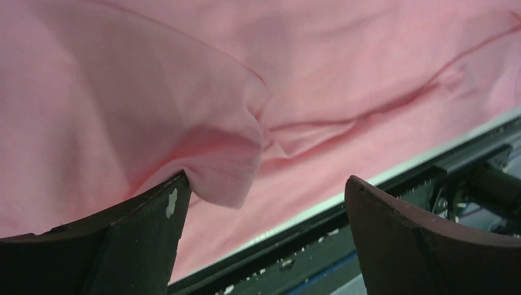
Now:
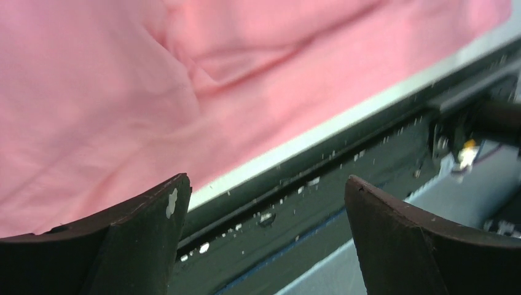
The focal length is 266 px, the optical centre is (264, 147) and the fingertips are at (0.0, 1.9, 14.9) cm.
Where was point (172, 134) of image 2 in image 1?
[235, 197]
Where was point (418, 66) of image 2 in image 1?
[440, 140]
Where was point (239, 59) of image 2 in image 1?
[310, 134]
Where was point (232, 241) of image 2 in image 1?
[253, 283]
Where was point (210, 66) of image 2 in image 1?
[284, 140]
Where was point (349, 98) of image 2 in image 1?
[381, 165]
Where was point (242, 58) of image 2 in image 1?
[312, 134]
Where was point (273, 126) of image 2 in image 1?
[316, 189]
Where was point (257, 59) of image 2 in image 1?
[323, 135]
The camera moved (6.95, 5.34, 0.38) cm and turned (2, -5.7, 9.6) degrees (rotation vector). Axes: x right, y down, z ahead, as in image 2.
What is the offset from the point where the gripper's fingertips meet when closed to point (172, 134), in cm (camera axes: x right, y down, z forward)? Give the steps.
Same point in image 1: (235, 197)
Lens distortion: small
With the camera's turn undone = (235, 197) rotated by (-2, 5.7, -9.6) degrees = (271, 208)
Parallax in x = 271 - 172 = 99 px
Pixels from centre = 271 - 264 = 7 px
Depth = (focal length * move right - pixels from centre * move ahead) / parallax = (266 * 6.95 - 7 * 0.38) / 99 = (1848.7 - 2.66) / 99 = 1846.04 / 99 = 18.6 cm
Right of the camera = (x - centre x) * depth / focal length = (172 - 264) * 18.6 / 266 = -6.4 cm
Down from the camera = (y - centre y) * depth / focal length = (134 - 147) * 18.6 / 266 = -0.9 cm
Offset = (right, down, depth) - fingertips = (-6.4, -0.9, 18.6) - (0.0, 1.9, 14.9) = (-6.4, -2.8, 3.7) cm
Between the fingers? no
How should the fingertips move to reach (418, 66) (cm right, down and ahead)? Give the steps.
Same point in image 1: (440, 140)
Lens distortion: small
With the camera's turn undone = (440, 140) rotated by (-2, 5.7, -9.6) degrees = (477, 115)
Parallax in x = 477 - 418 = 59 px
Pixels from centre = 477 - 264 = 213 px
Depth = (focal length * move right - pixels from centre * move ahead) / parallax = (266 * 6.95 - 213 * 0.38) / 59 = (1848.7 - 80.94) / 59 = 1767.76 / 59 = 30.0 cm
Right of the camera = (x - centre x) * depth / focal length = (418 - 264) * 30.0 / 266 = 17.4 cm
Down from the camera = (y - centre y) * depth / focal length = (66 - 147) * 30.0 / 266 = -9.1 cm
Offset = (right, down, depth) - fingertips = (17.4, -9.1, 30.0) - (0.0, 1.9, 14.9) = (17.4, -11.0, 15.1) cm
Between the fingers? no
